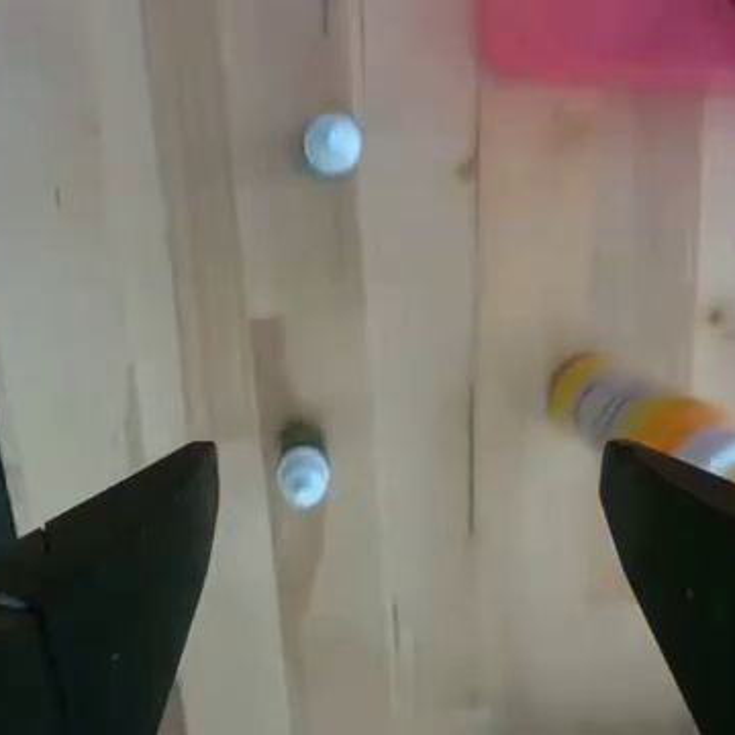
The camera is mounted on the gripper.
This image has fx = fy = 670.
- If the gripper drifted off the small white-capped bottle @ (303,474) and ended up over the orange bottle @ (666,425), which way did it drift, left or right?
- Right
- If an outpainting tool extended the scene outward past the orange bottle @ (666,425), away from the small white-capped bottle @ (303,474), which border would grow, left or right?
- Right
